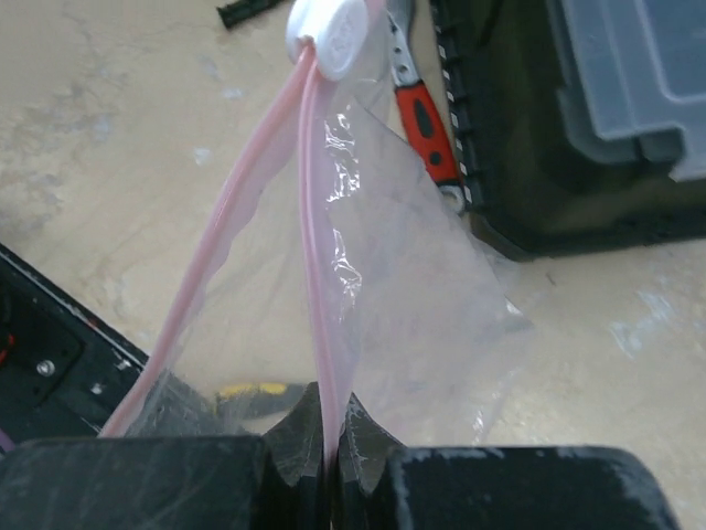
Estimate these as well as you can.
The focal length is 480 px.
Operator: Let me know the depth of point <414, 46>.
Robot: ~47.0 centimeters
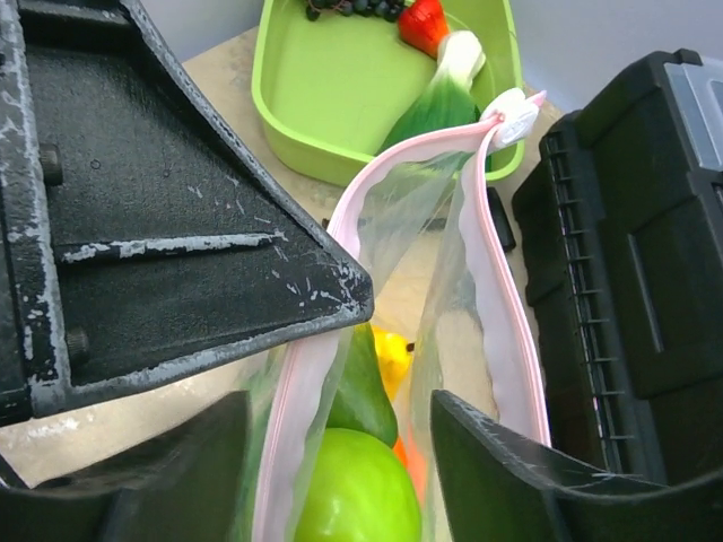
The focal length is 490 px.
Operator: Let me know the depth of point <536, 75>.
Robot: ~69.4 centimeters
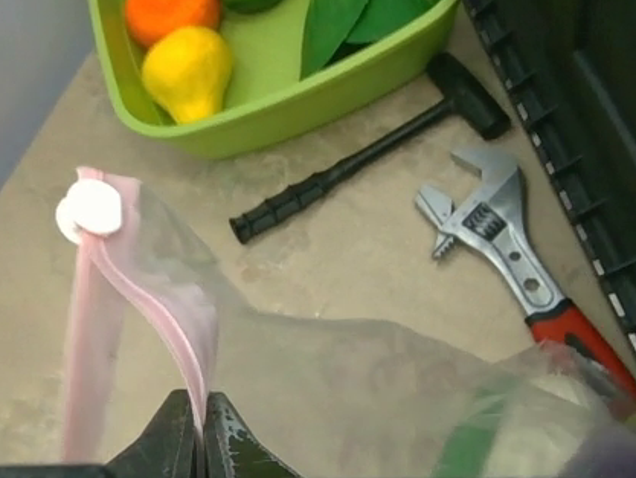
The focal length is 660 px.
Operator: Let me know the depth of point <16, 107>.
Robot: ~60.8 centimeters
